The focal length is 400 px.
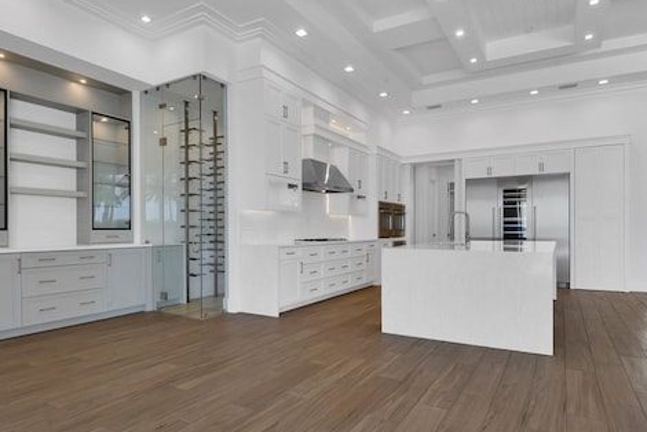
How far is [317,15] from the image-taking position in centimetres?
490

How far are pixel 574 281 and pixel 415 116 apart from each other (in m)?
4.37

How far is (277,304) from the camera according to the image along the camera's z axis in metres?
4.74

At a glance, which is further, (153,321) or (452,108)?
(452,108)

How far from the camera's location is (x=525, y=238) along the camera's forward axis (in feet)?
24.1

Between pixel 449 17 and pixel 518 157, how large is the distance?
11.6ft

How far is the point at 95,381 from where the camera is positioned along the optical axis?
2724 mm

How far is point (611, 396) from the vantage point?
2.47 m

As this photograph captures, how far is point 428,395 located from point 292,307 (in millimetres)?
2806

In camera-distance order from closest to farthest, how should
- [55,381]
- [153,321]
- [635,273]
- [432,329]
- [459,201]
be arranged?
[55,381] < [432,329] < [153,321] < [635,273] < [459,201]

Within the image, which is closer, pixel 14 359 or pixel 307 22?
pixel 14 359

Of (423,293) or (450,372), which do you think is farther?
(423,293)

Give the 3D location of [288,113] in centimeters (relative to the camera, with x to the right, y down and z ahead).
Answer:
(-47, -135, 542)

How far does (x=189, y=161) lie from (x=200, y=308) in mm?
1877

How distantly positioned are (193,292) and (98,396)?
9.45 feet

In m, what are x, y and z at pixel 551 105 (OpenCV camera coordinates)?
(4.07, -1.97, 7.34)

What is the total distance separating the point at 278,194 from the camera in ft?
17.4

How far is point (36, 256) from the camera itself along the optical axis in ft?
13.1

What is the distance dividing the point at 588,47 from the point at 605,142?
1.76m

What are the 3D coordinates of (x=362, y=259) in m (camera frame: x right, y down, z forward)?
(0.66, 0.75, 6.85)

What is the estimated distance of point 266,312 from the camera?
15.8 feet

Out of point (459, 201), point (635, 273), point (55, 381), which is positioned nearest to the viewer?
point (55, 381)

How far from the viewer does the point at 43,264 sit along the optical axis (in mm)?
4044
